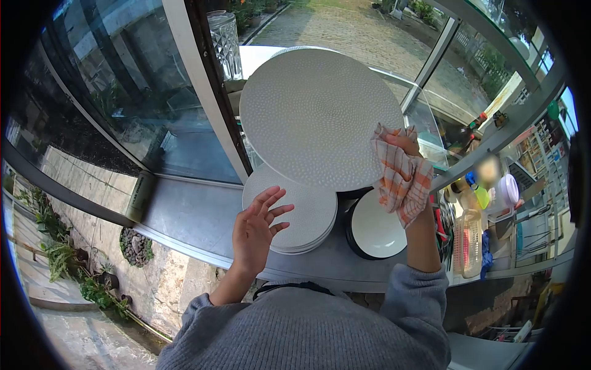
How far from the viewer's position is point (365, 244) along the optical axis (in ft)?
1.303

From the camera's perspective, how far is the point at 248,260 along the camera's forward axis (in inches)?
9.72

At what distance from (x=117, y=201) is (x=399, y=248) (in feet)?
10.267

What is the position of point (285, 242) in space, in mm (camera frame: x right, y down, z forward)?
(-18, 131, 385)

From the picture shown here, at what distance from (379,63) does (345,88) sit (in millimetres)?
4236

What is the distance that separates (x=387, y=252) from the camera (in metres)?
0.382

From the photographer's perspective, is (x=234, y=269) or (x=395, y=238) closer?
(x=234, y=269)

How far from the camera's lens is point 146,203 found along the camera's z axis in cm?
49.0

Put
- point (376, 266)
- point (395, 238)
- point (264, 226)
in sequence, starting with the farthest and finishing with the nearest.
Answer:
point (376, 266)
point (395, 238)
point (264, 226)

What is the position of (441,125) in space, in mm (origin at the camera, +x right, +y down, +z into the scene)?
(547, -200, 525)

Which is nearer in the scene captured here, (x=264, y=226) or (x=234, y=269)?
(x=234, y=269)

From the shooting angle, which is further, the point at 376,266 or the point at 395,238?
the point at 376,266

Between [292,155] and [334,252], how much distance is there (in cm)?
38.8

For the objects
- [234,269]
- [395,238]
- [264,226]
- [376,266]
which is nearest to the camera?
[234,269]

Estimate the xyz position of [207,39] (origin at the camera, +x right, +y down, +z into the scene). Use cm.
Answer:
(-9.1, -14.7, 14.3)

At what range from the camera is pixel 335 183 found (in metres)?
0.186

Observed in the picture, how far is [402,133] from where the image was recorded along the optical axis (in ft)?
0.653

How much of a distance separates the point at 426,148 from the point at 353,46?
4.055m

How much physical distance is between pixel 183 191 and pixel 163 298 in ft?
5.543

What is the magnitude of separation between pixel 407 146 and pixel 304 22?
5983 millimetres

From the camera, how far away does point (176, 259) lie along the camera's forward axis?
4.746 ft

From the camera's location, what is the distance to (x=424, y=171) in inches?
6.20

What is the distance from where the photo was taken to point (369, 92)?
0.228 m
